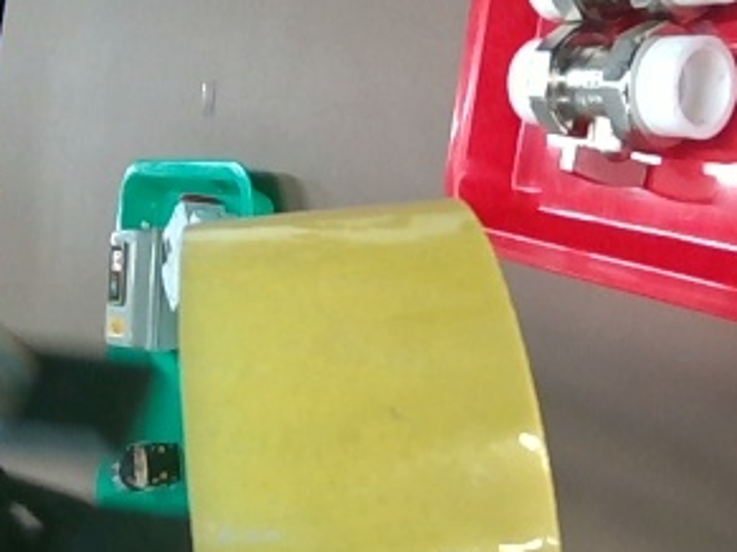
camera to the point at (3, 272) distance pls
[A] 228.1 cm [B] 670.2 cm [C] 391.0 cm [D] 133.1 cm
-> [D]
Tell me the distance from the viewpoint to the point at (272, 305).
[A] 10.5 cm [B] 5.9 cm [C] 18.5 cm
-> [C]
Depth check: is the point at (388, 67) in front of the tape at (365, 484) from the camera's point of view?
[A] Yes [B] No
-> [B]
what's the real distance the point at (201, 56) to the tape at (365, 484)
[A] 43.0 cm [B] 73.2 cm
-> [B]
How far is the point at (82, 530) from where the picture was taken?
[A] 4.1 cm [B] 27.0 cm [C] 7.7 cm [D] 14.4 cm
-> [B]
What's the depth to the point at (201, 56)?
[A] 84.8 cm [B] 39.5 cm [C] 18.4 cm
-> [A]
